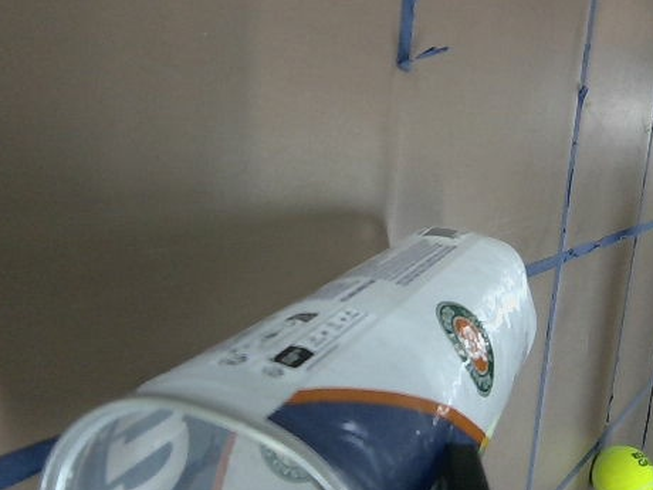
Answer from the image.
Query: What's the distance from my viewpoint to the spot at (230, 283)?
[1] 2 in
[2] 19 in
[3] 4 in
[4] 9 in
Result: [4] 9 in
Query: Tell me: the spot at (175, 354) or the spot at (322, 307), which is nearer the camera?
[1] the spot at (322, 307)
[2] the spot at (175, 354)
Result: [1] the spot at (322, 307)
Query: Which object, the spot at (579, 7) or the spot at (195, 112), has more distance to the camera?
[1] the spot at (579, 7)
[2] the spot at (195, 112)
Result: [1] the spot at (579, 7)
Query: distance from camera to the spot at (117, 289)?
[1] 4 in
[2] 8 in
[3] 2 in
[4] 1 in
Result: [2] 8 in
Query: What's the distance to the spot at (594, 357) from the camera position?
[1] 101 in
[2] 25 in
[3] 50 in
Result: [2] 25 in
